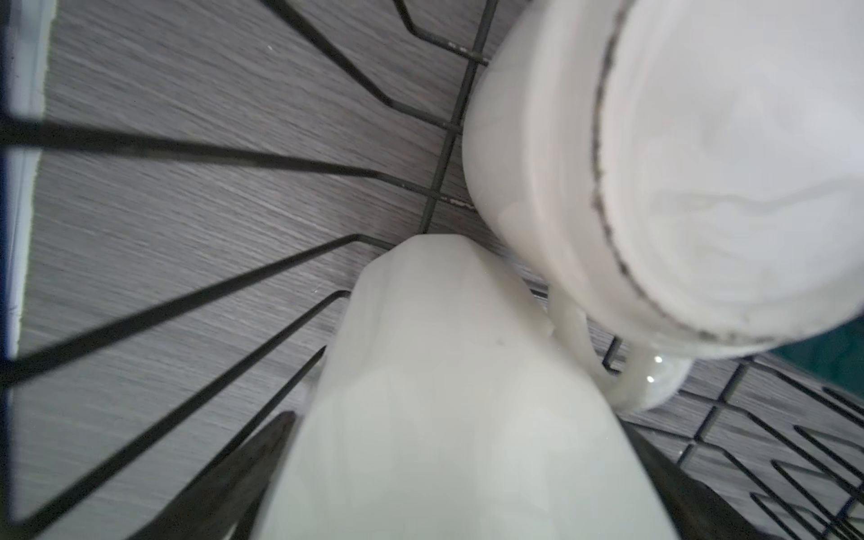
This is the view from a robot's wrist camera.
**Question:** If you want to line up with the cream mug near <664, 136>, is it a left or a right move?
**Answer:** right

